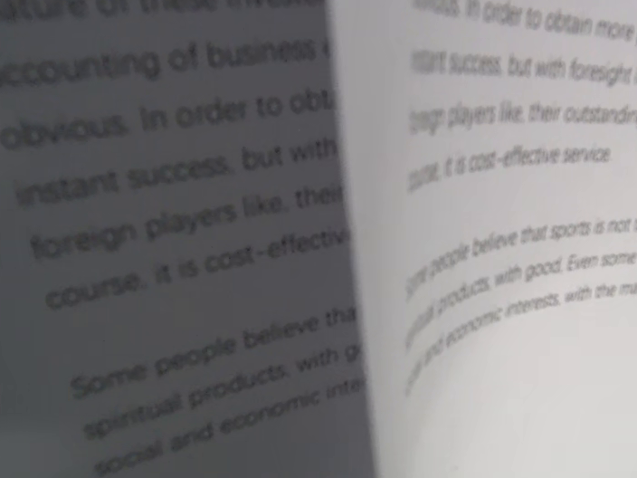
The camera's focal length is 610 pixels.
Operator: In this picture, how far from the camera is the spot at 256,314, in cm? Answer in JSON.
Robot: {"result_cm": 9.3}
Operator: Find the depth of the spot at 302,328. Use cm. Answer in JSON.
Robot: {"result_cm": 9.7}
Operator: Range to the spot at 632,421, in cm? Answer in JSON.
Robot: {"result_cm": 12.4}
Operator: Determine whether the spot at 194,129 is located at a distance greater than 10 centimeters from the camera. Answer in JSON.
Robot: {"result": false}
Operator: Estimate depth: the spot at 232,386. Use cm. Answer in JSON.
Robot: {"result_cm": 9.6}
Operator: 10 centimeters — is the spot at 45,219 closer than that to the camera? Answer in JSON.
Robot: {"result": true}
